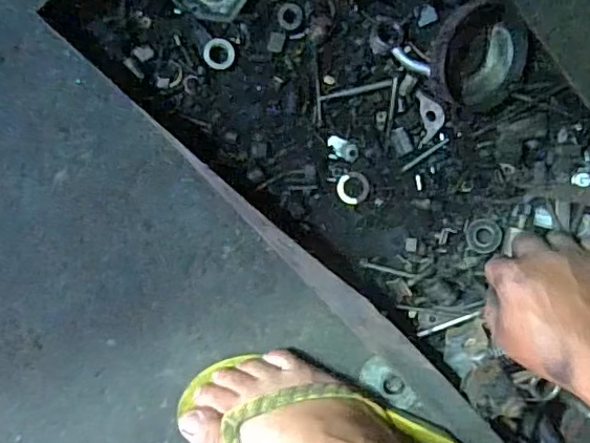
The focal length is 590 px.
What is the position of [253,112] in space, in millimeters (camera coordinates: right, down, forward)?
(-36, -100, 553)

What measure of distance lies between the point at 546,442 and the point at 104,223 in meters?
0.474

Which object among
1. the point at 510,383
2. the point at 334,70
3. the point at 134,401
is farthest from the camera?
the point at 134,401

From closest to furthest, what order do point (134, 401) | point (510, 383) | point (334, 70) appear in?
1. point (510, 383)
2. point (334, 70)
3. point (134, 401)

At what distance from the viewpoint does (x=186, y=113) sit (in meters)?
0.554

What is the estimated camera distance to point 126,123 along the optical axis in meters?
0.583

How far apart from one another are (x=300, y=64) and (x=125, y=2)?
16.0 centimetres

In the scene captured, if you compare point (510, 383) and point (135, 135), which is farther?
point (135, 135)

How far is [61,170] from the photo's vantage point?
0.596m

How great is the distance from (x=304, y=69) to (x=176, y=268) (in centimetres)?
22.5

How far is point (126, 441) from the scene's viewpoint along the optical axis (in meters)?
0.604

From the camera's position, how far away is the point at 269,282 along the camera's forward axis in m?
0.586

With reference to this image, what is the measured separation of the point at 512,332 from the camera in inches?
16.61

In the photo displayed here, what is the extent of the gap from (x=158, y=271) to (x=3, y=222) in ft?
0.511

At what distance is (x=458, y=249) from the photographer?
54.0 cm

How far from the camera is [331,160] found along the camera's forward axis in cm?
55.7

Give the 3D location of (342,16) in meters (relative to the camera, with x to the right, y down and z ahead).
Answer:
(0.045, -0.183, 0.527)

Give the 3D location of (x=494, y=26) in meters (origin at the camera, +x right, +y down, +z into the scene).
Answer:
(0.180, -0.174, 0.513)

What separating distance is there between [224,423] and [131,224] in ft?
0.680

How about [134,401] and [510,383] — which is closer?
[510,383]

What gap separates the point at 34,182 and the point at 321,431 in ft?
1.177

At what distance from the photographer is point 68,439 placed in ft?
2.000

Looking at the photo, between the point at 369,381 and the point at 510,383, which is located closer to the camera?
the point at 510,383
